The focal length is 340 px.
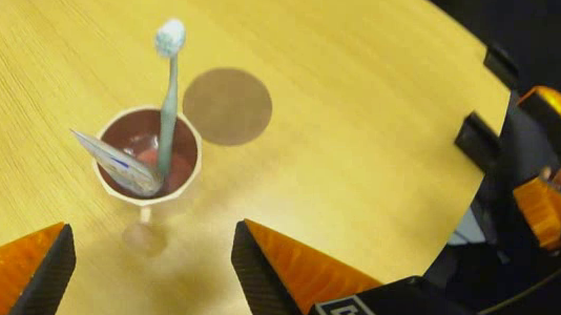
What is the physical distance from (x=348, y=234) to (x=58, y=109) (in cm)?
31.8

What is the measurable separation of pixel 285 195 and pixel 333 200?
0.049 metres

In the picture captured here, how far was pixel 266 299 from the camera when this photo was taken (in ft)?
0.372

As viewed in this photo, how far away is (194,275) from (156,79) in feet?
0.717

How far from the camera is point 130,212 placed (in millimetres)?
269

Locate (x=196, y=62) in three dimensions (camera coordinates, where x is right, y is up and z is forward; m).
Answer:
(-0.085, 0.113, 0.329)

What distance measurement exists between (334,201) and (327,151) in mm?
55

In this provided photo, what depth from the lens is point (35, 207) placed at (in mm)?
243

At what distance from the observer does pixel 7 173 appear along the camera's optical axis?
0.242 meters

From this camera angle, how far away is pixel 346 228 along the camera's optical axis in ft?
1.035

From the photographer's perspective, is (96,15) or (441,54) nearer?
(96,15)

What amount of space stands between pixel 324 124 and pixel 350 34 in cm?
15.0

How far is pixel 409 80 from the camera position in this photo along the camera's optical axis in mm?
398

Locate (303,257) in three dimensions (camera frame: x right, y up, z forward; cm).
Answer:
(1.2, -4.6, 13.3)

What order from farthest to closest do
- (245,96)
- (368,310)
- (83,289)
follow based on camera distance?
(245,96) > (83,289) > (368,310)

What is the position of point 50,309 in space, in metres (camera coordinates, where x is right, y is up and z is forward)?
(-0.079, -0.074, 0.097)

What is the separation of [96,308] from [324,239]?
0.210 m

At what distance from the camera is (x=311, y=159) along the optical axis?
32.9 centimetres

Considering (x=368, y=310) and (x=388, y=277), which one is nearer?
(x=368, y=310)

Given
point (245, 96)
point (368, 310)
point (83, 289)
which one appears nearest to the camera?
point (368, 310)

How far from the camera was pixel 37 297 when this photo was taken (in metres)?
0.084

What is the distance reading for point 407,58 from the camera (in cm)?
41.2

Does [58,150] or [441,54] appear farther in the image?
[441,54]
